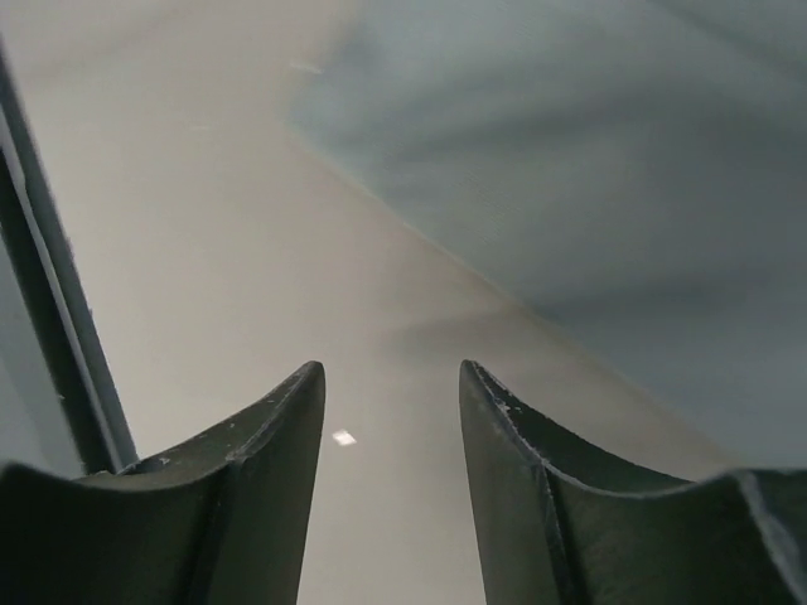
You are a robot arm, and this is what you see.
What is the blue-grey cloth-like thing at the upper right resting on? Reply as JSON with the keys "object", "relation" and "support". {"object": "blue-grey cloth-like thing", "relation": "on", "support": "pale flat surface"}
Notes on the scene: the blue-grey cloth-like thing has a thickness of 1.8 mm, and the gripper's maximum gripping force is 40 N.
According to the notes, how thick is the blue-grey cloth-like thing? The blue-grey cloth-like thing is 1.8 mm thick.
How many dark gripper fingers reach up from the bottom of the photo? Two fingers
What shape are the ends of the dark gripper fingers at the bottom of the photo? They taper upward to narrow tips.
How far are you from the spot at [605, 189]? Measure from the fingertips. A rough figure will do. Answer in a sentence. The spot at [605, 189] lies roughly 8 cm from the fingertips.
